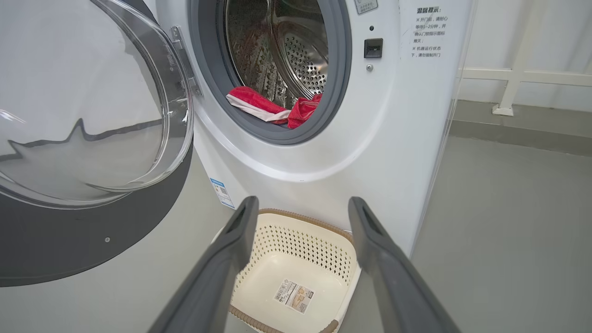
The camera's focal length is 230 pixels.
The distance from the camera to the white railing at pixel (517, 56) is 72.5 centimeters.
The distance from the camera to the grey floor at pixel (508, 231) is 51.6 centimeters.
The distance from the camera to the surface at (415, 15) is 21.3 centimeters.
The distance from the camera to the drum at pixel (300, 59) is 61.6 centimeters.
